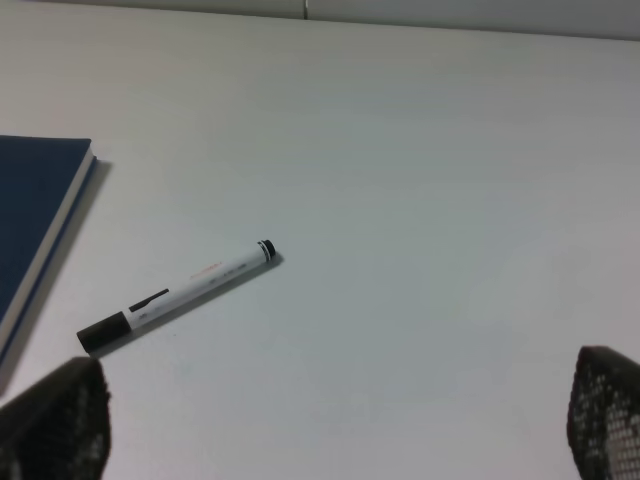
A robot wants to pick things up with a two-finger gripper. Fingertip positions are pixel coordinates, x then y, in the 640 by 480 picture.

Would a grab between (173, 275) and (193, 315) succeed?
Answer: Yes

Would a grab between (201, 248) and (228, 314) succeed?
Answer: Yes

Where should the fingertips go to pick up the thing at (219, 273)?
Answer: [[172, 276], [195, 313]]

